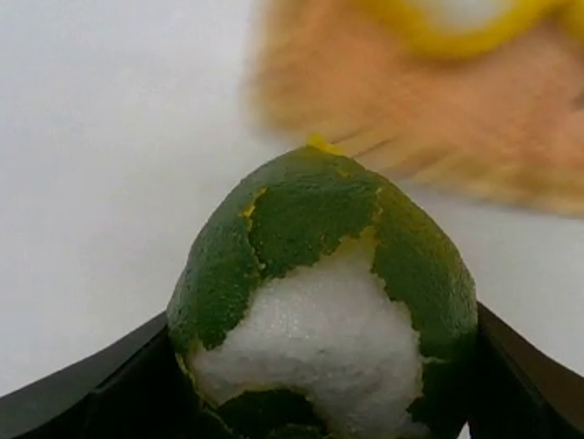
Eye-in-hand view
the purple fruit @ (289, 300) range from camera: not in frame
green fruit pixel: (321, 313)
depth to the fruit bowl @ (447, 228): not in view
